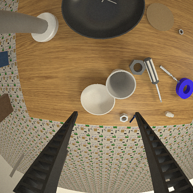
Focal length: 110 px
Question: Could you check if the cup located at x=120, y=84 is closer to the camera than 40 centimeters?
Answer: yes

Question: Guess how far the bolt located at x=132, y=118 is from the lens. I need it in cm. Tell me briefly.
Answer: Depth: 33.6 centimeters.

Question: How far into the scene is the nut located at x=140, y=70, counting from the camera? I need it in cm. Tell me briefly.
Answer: Roughly 26.5 centimeters from the viewpoint.

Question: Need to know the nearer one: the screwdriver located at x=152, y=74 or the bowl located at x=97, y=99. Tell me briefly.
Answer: the screwdriver

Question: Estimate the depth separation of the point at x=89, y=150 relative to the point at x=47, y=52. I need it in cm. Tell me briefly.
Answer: My estimate is 132.8 centimeters.

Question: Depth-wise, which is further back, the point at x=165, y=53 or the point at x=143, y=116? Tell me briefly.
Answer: I'd go with the point at x=143, y=116.

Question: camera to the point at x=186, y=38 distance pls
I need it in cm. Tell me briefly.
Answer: Roughly 20.8 centimeters.

